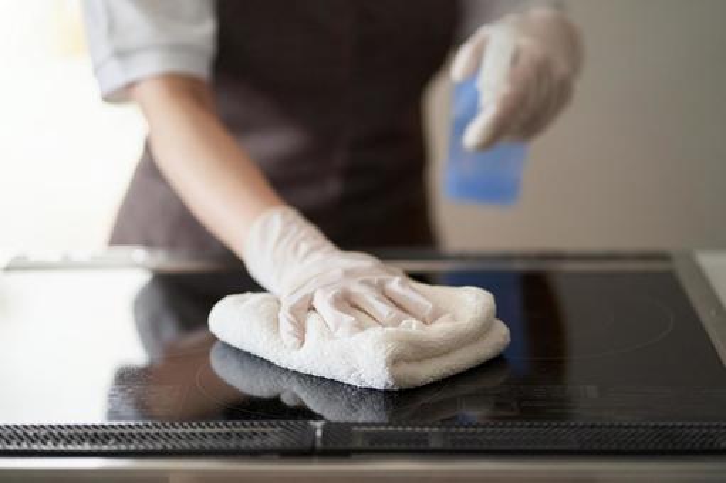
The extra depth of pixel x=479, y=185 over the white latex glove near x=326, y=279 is 0.49 m.
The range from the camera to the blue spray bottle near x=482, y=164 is 1.85 m.
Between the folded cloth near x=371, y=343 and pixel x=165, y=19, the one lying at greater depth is pixel x=165, y=19.
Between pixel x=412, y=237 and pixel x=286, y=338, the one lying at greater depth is pixel x=412, y=237.
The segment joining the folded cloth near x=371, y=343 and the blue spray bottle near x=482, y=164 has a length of 0.67 m.
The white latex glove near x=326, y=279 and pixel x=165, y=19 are 0.37 m apart.
